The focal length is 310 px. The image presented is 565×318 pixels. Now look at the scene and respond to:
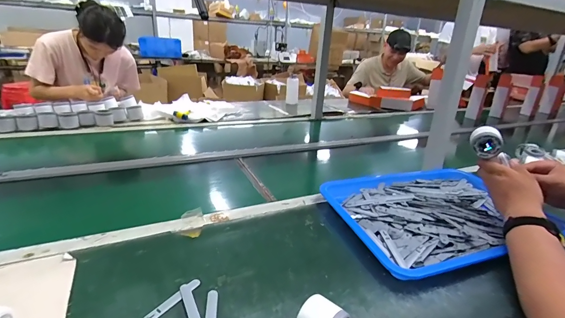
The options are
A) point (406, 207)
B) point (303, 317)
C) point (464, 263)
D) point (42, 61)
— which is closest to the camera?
point (303, 317)

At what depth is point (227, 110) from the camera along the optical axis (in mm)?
1501

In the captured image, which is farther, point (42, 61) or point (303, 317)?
point (42, 61)

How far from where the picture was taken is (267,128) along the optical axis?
6.801ft

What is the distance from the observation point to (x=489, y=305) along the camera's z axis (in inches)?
19.26

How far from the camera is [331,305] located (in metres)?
0.42

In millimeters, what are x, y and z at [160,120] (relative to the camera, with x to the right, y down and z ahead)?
(-514, -163, 1317)

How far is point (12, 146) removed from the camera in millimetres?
1098

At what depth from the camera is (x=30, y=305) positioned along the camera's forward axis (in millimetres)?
437

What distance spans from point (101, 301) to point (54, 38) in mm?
1394

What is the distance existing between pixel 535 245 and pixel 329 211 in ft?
1.23

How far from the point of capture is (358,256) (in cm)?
58.9

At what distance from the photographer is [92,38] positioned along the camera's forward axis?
1351mm

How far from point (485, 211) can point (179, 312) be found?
696mm

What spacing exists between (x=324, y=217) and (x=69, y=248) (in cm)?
49.0

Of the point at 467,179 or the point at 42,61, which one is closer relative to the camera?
the point at 467,179

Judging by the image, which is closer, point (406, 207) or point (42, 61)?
point (406, 207)

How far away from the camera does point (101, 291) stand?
474mm

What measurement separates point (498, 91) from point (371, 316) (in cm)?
187.9

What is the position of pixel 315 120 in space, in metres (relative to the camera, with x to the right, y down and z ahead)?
(0.160, -0.186, 1.489)

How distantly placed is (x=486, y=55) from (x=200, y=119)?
2155mm

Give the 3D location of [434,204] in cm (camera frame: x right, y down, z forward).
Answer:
(34.4, 10.4, 69.6)

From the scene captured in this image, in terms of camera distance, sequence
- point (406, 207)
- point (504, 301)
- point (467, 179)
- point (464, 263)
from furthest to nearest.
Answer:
point (467, 179), point (406, 207), point (464, 263), point (504, 301)
